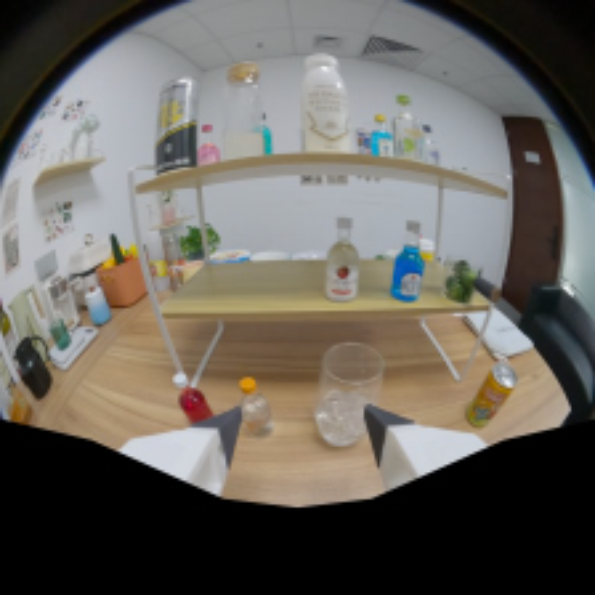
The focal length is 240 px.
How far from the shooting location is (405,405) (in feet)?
1.00

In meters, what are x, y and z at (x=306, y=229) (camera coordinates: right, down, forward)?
(0.081, -0.615, 1.994)

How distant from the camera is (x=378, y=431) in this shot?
0.10m

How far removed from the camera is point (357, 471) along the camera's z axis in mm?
218

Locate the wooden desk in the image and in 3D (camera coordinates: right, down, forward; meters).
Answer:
(434, 405), at (0.217, 0.168, 0.293)

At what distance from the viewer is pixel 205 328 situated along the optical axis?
1.709 feet

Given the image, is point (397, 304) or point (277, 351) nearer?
point (397, 304)

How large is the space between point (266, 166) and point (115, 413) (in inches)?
17.59

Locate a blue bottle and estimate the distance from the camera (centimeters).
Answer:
(410, 272), 25.3 centimeters

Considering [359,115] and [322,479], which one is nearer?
[322,479]

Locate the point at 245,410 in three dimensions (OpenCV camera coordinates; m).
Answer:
(-0.061, 0.132, 0.248)

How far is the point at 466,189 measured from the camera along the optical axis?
10.18 inches

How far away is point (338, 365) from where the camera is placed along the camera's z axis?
0.828 ft

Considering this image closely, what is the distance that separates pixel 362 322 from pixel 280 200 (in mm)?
1663

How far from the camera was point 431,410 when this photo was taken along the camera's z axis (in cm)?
28.5

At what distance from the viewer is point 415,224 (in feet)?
0.79

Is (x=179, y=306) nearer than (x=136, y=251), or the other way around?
(x=179, y=306)

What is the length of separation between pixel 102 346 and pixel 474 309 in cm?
79.3

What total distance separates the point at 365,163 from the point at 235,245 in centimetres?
201.9
